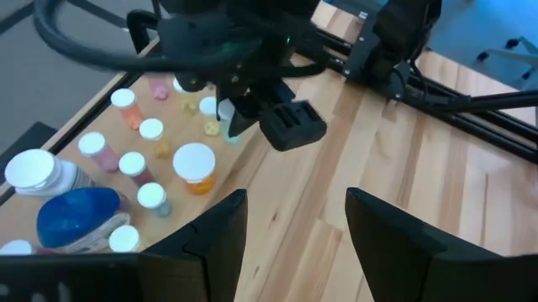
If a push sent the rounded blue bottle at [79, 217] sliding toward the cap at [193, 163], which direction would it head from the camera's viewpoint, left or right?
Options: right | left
right
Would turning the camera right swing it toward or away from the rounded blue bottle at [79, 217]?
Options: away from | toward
away from
